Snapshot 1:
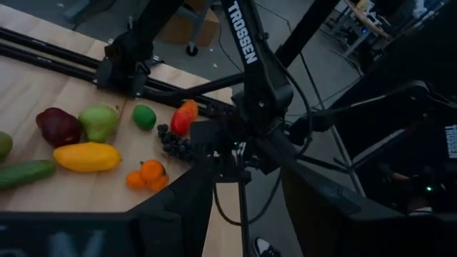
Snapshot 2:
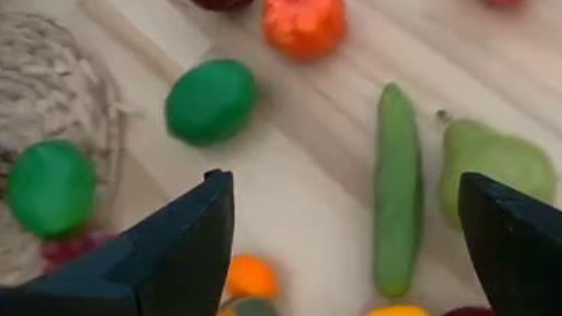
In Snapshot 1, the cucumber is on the left.
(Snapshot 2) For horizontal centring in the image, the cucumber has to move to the left.
